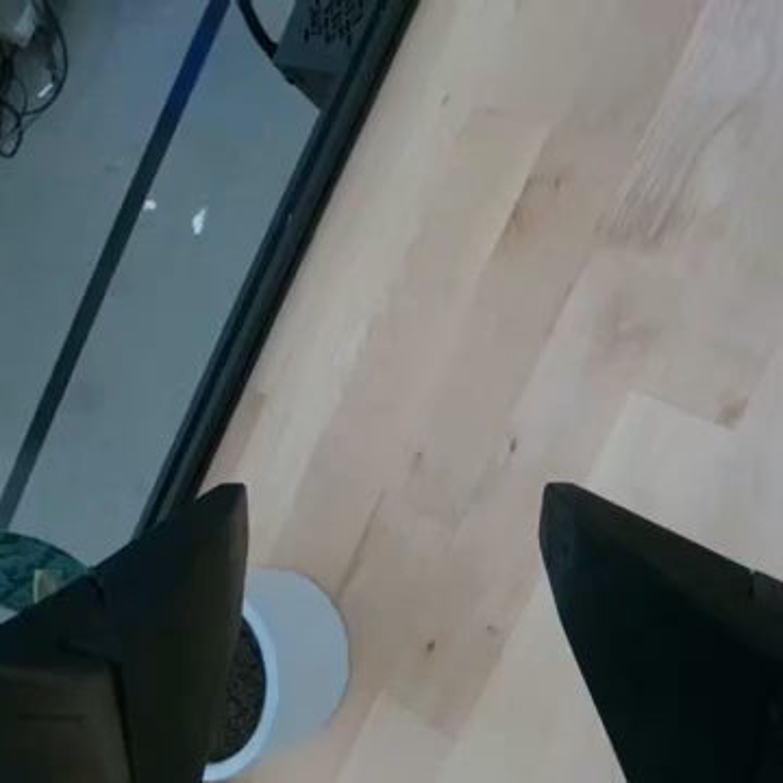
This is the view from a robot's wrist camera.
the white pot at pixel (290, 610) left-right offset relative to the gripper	left 3.4cm
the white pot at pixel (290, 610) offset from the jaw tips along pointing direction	20.4cm
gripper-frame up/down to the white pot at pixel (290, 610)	down 16.9cm
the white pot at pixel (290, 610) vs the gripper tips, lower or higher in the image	lower
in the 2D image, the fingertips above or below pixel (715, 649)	above
